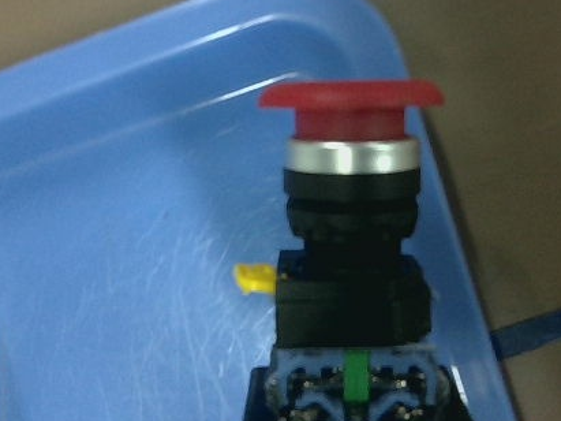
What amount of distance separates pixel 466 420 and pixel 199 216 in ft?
0.389

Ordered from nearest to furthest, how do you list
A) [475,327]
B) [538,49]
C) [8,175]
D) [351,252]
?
[351,252], [475,327], [538,49], [8,175]

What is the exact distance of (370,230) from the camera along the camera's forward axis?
128 millimetres

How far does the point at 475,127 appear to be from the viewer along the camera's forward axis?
0.208m

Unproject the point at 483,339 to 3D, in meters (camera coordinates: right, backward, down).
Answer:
(0.058, -0.182, 0.037)

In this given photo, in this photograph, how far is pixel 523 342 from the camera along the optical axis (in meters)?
0.210

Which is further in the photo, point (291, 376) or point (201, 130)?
point (201, 130)

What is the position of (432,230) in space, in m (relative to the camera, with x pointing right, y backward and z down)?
(0.044, -0.184, 0.006)

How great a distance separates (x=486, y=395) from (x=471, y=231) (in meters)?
0.053

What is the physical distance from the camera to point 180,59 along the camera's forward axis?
0.195 meters

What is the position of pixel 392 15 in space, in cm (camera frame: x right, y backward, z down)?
(3.8, -20.9, -6.5)

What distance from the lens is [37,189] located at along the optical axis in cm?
22.8

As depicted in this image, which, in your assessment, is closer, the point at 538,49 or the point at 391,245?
the point at 391,245

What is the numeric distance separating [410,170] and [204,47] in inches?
3.58

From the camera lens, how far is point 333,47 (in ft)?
0.608

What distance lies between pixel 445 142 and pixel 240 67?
7.2 centimetres

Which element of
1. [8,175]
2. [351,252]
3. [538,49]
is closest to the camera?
[351,252]

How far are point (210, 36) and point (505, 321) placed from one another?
5.22 inches

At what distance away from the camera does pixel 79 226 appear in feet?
0.743

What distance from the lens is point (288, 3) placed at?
18.4cm

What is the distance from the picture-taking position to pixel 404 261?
0.136 meters

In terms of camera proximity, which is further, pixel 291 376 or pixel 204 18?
pixel 204 18

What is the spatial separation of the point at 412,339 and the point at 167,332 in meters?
0.115
